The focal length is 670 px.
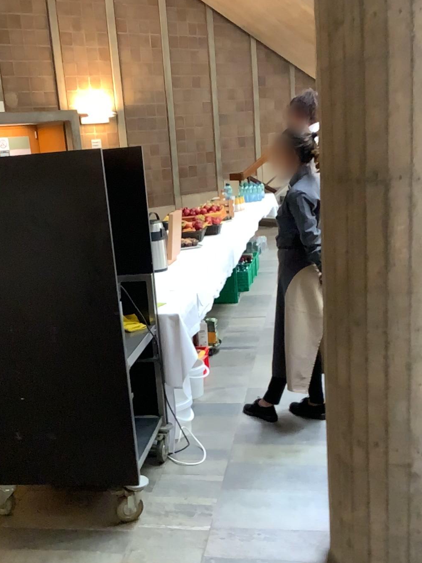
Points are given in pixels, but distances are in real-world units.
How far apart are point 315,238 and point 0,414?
1684 mm

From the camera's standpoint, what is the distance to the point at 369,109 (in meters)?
1.90

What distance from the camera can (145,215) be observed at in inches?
120

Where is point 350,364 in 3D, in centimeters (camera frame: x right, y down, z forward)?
(43, 26, 211)

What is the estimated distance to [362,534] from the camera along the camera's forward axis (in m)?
2.20

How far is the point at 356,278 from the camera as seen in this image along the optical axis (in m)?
2.04

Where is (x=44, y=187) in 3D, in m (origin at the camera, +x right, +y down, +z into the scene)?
(-0.62, -0.35, 2.51)

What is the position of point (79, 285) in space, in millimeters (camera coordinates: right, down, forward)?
(-508, 15, 2577)

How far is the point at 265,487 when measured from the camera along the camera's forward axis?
2991 mm

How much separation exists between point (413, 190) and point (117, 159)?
1.16 m

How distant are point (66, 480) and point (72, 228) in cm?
108

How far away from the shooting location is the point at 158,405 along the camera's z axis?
3.30 meters

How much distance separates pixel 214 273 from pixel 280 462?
1441mm

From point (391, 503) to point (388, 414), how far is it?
0.30 metres

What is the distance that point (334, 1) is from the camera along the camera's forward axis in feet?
6.30

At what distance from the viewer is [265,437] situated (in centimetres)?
351

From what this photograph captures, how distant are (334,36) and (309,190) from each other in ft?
4.47

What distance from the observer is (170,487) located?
3.02 metres
